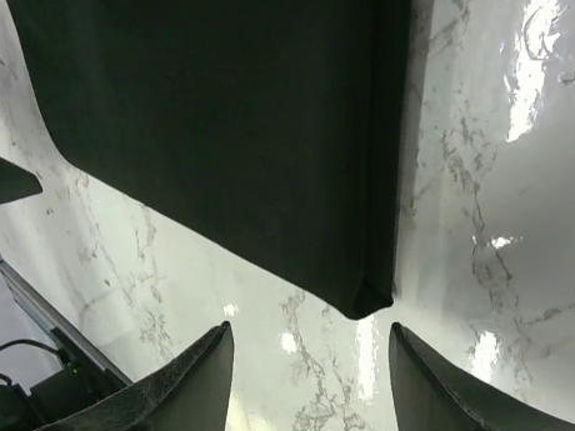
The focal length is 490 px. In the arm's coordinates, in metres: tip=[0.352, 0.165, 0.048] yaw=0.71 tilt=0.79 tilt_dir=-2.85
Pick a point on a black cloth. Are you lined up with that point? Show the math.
Black cloth: pixel (231, 96)
Where the gripper would land if it went straight down: (354, 306)
Error right in the image ≈ -0.055 m
Error up in the image ≈ 0.059 m
Image right, in the arm's axes = (cos(yaw), sin(yaw)) = (cos(0.71), sin(0.71)) = (0.758, 0.652)
Image up, in the arm's axes = (-sin(yaw), cos(yaw)) = (-0.652, 0.758)
Move = error right * image right + error up * image up = -0.055 * (0.758, 0.652) + 0.059 * (-0.652, 0.758) = (-0.080, 0.009) m
Target = tip + move = (0.352, 0.165) + (-0.080, 0.009) = (0.272, 0.174) m
Length of the move = sqrt((-0.080)^2 + 0.009^2) = 0.081 m
Lined up (within 0.02 m)? 0.081 >= 0.02, so no
